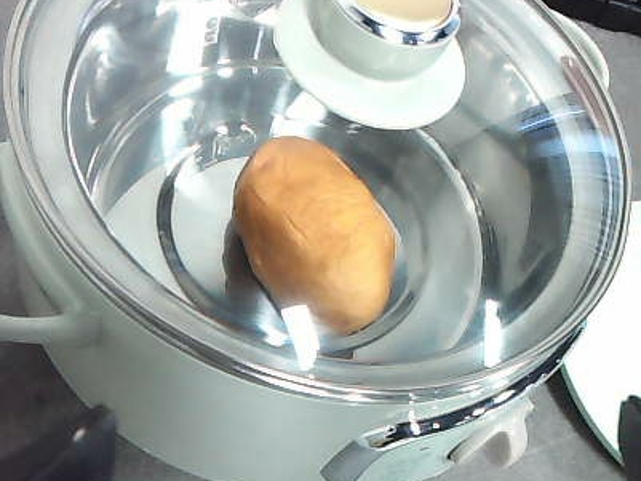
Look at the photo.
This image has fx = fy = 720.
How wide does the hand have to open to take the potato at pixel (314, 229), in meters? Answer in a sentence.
Measured across, the potato at pixel (314, 229) comes to 0.085 meters.
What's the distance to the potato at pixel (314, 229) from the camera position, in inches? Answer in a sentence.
The estimated depth of the potato at pixel (314, 229) from the camera is 11.6 inches.
